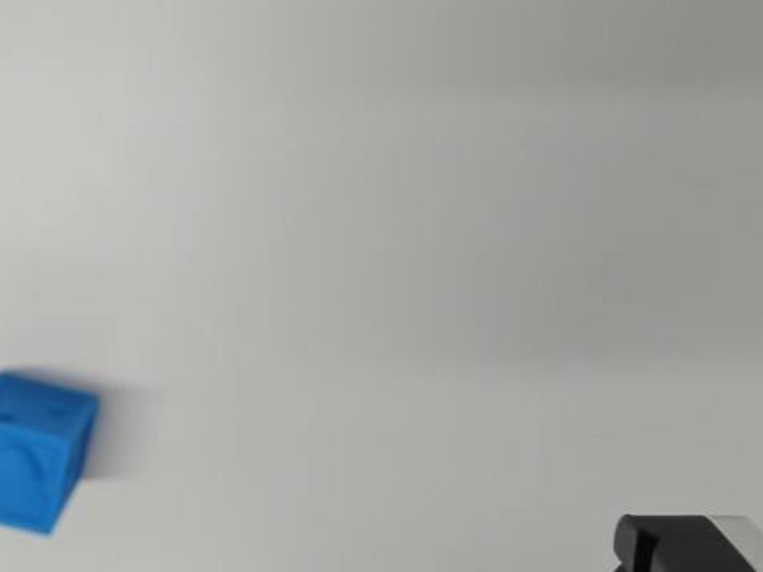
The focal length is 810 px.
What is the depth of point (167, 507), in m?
0.452
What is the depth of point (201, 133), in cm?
38.8
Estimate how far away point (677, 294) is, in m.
0.413
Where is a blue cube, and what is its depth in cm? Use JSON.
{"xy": [20, 452], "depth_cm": 38.5}
